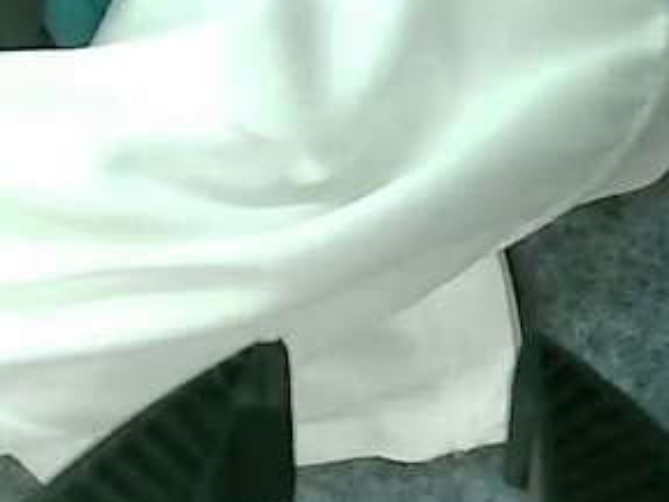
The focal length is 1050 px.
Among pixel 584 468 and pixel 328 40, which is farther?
pixel 328 40

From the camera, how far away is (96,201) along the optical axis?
0.534ft

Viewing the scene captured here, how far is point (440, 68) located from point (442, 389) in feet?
0.271

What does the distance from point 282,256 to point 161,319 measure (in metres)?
0.022

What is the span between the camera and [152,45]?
0.166 meters

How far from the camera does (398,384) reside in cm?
23.6

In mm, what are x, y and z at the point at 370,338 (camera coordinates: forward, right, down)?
(233, 8, 19)

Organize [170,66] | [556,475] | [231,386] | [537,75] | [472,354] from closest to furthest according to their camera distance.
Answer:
[556,475] → [231,386] → [170,66] → [537,75] → [472,354]

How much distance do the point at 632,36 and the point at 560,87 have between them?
19mm

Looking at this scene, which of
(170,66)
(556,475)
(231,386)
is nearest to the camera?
(556,475)

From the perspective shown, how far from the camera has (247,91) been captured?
16.5 centimetres

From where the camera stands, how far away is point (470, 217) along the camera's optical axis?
190 millimetres

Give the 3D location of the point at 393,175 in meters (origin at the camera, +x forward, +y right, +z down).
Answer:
(0.179, 0.010, -0.013)

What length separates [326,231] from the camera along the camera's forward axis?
17.5 centimetres

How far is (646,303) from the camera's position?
0.238 m

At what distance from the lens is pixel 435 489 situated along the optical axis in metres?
0.250

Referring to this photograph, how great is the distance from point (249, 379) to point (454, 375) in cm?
11.7

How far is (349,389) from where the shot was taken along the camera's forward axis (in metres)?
0.236

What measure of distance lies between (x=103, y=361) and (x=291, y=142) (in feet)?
0.159

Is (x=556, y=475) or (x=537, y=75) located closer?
(x=556, y=475)

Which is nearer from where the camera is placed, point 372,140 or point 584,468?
point 584,468

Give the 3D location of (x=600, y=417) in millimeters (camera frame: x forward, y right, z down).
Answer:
(107, 27, 17)

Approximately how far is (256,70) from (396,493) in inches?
4.91
